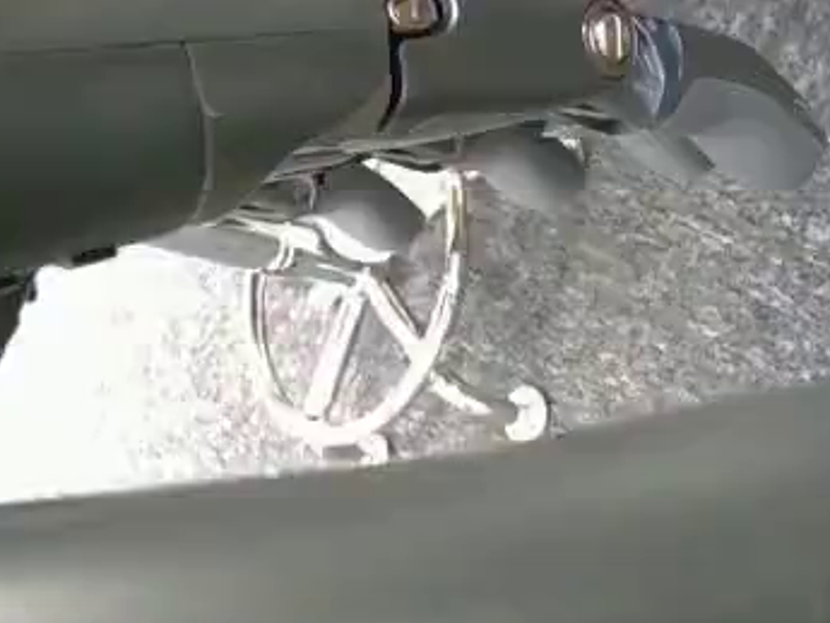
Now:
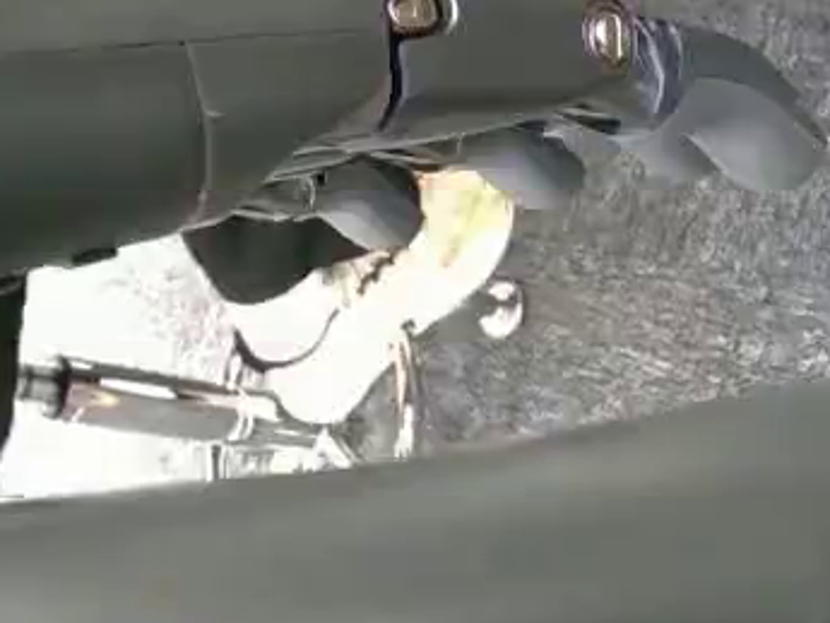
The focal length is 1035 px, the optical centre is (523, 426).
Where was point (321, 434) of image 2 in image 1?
[362, 272]
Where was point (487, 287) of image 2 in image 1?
hidden
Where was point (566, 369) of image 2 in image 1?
[621, 232]
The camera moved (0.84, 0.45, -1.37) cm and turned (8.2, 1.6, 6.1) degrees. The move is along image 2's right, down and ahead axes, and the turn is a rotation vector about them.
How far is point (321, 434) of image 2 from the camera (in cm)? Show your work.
In image 1: (362, 272)
Lens distortion: small
Corrected for the turn = (362, 272) rotated by (-8.2, -1.6, -6.1) degrees = (326, 440)
Parallax in y = 440 - 434 = 6 px, too small to triangulate
Depth: about 90.0 cm
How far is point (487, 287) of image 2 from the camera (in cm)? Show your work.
In image 1: hidden, so can't triangulate
Depth: about 84.7 cm
